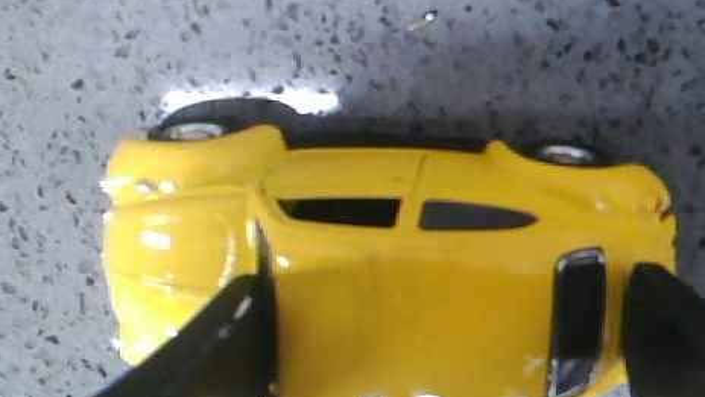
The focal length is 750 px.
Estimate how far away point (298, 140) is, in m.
0.148
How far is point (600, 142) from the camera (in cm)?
14.4
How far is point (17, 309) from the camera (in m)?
0.161
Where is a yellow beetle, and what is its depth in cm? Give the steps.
Pixel: (452, 277)
Edge pixels: (105, 235), (620, 305)
Apparent size = √((620 − 105)² + (305 − 235)²) = 520 px
Actual size ≈ 8.3 cm
Distance from the camera = focal length × actual size ÷ apparent size = 750 × 8.3 ÷ 520 = 12.0 cm
